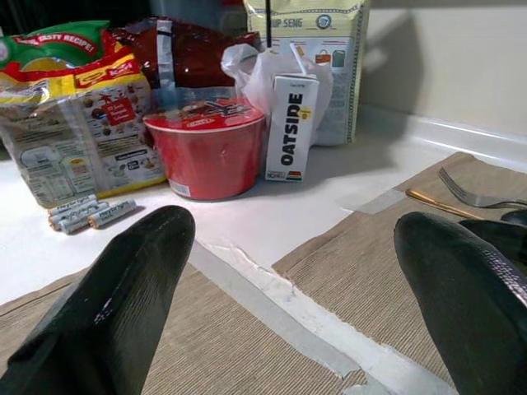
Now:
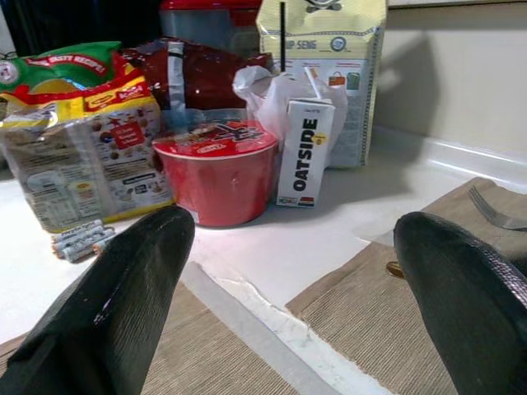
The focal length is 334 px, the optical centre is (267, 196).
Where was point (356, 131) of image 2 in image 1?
[342, 108]
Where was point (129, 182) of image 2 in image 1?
[122, 158]
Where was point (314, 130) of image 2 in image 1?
[299, 105]
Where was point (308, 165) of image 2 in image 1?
[294, 140]
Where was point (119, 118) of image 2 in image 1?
[110, 95]
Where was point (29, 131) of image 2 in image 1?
[21, 107]
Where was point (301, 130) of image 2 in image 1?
[287, 105]
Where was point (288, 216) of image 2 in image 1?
[276, 190]
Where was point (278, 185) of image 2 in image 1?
[266, 160]
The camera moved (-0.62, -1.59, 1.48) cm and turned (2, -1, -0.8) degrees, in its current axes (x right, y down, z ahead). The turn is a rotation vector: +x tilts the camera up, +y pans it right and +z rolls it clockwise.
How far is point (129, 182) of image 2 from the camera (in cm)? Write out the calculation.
Same point in image 1: (122, 158)
Lens distortion: small
With the camera's turn undone = (122, 158) rotated by (-2, 1, 0.8) degrees = (130, 168)
Shift in y = 168 - 182 = -14 px
Pixels from centre = 168 - 196 = -28 px
Depth = (focal length · move down - pixels from centre · move ahead) / shift = (334 · (-1.59) - (-28) · 1.48) / (-14) = (-531.06 - (-41.44)) / (-14) = -489.62 / (-14) = 35.0 cm
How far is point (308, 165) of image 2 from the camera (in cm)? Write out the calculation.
Same point in image 1: (294, 140)
Lens distortion: small
With the camera's turn undone = (294, 140) rotated by (-2, 1, 0.8) degrees = (300, 152)
Shift in y = 152 - 165 = -13 px
Pixels from centre = 152 - 196 = -44 px
Depth = (focal length · move down - pixels from centre · move ahead) / shift = (334 · (-1.59) - (-44) · 1.48) / (-13) = (-531.06 - (-65.12)) / (-13) = -465.94 / (-13) = 35.8 cm
